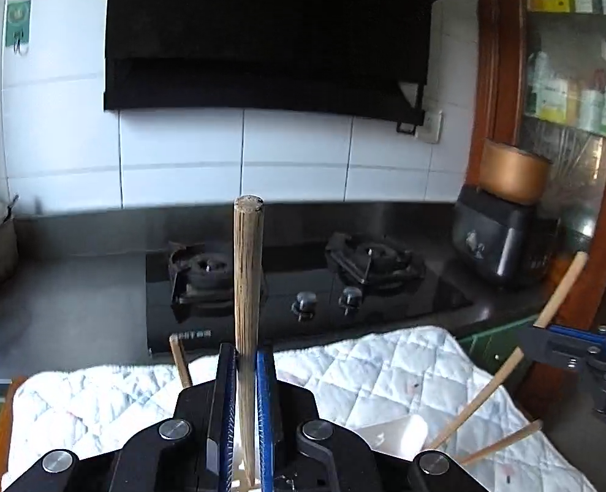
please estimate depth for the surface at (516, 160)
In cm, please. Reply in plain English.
Along the camera's viewing axis, the surface at (516, 160) is 86.3 cm out.
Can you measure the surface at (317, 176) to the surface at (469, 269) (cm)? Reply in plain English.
Straight-line distance, the surface at (317, 176) to the surface at (469, 269): 52.2 cm.
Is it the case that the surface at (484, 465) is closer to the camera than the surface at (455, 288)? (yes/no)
Yes
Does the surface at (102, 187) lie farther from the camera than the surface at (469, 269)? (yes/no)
No
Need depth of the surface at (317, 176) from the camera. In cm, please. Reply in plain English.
From the lens, the surface at (317, 176) is about 109.5 cm away.
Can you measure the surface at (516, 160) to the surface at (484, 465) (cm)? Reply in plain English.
From the surface at (516, 160) to the surface at (484, 465) it is 75.8 cm.
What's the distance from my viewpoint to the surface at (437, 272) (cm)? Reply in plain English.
The distance from the camera to the surface at (437, 272) is 99.7 cm.
